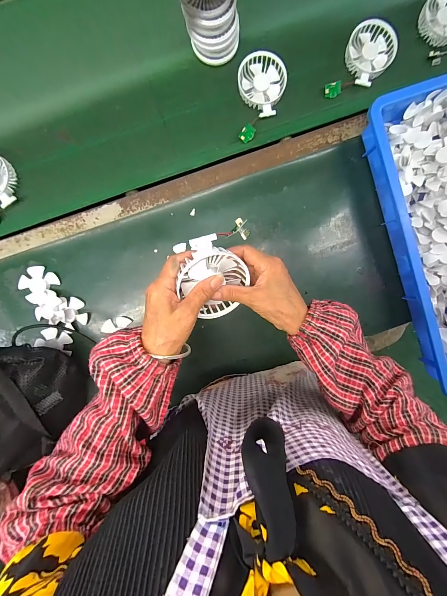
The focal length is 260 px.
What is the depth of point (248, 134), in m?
0.509
